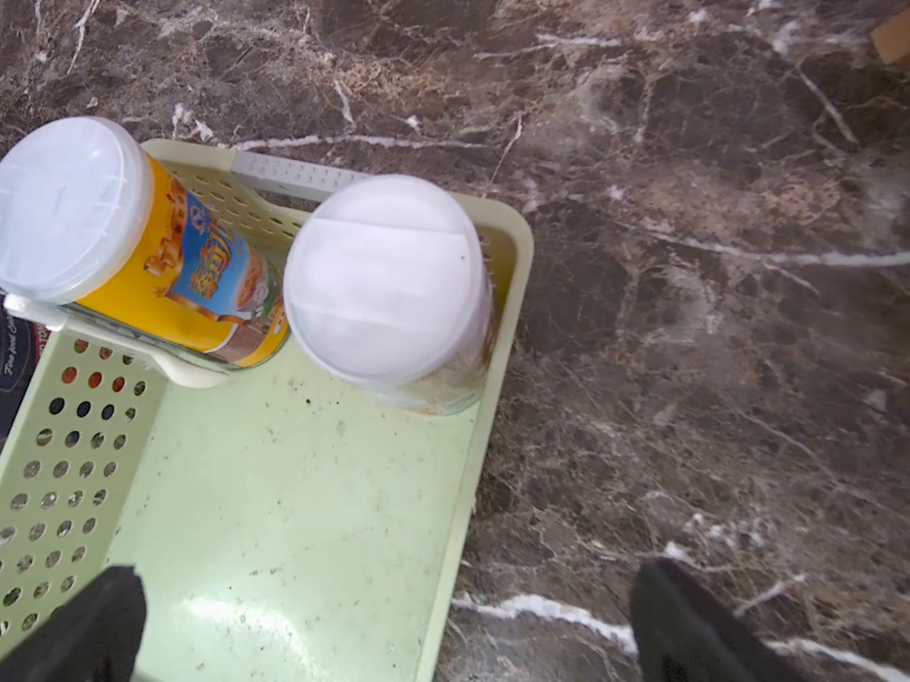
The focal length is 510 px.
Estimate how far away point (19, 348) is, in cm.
25.8
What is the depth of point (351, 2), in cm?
35.2
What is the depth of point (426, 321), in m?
0.155
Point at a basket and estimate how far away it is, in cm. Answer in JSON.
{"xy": [282, 501], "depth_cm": 27.8}
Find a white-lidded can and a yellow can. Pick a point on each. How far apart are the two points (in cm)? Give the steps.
White-lidded can: at (388, 290), depth ~ 16.1 cm
Yellow can: at (95, 233), depth ~ 17.5 cm
Difference across the image ~ 10.2 cm
Depth difference = 17.5 - 16.1 = 1.4 cm
Distance = sqrt(difference across the image**2 + depth difference**2) = sqrt(10.2**2 + 1.4**2) = 10.3 cm
